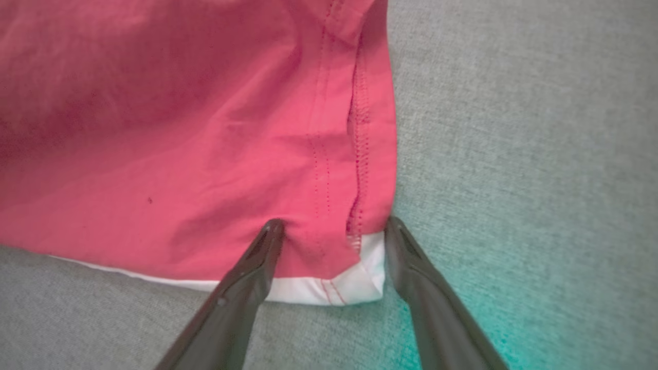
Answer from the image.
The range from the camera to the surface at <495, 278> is 86 millimetres.
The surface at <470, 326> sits 63 millimetres from the camera.
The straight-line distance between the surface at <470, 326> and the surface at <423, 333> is 12 millimetres.
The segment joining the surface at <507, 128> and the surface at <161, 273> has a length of 155 millimetres.
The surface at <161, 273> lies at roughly 104 millimetres from the camera.
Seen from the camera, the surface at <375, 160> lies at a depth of 103 millimetres.
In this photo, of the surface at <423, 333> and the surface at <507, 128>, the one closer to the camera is the surface at <423, 333>.
